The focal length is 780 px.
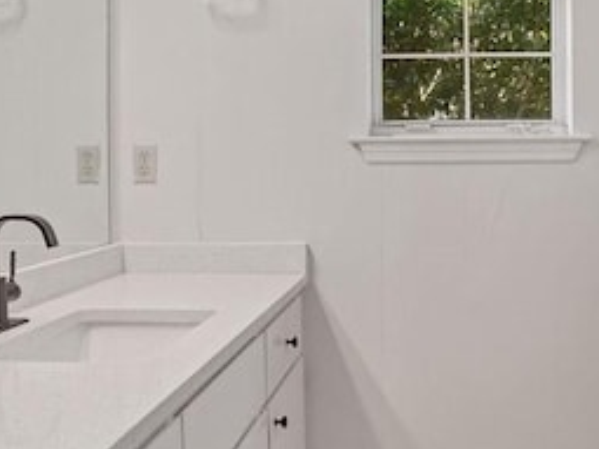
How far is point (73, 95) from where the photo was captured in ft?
7.45

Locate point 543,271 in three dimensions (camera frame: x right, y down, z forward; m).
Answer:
(0.75, 0.14, 2.30)

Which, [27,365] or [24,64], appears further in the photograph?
[24,64]

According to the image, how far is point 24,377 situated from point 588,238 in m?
1.60

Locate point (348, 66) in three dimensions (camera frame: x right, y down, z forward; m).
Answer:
(0.15, -0.48, 2.35)

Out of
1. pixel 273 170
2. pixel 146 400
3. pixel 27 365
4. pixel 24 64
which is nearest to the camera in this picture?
pixel 146 400

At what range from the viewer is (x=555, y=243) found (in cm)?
229

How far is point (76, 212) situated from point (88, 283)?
200mm

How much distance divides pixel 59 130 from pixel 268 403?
0.93m

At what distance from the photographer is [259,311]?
1.85m

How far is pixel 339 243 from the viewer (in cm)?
241

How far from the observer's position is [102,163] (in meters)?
2.41

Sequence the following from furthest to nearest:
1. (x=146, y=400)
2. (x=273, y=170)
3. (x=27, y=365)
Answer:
(x=273, y=170) → (x=27, y=365) → (x=146, y=400)

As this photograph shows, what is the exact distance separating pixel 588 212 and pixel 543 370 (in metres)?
0.50

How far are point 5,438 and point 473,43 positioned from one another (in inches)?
70.6

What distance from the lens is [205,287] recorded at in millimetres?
2219

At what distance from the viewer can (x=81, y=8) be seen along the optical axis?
2.28m

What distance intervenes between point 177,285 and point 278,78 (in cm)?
68

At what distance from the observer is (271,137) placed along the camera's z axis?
7.91 feet

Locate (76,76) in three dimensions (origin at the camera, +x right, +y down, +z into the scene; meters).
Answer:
(-0.61, -0.42, 2.28)

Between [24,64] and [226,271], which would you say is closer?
[24,64]

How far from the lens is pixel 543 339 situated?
2.32 meters
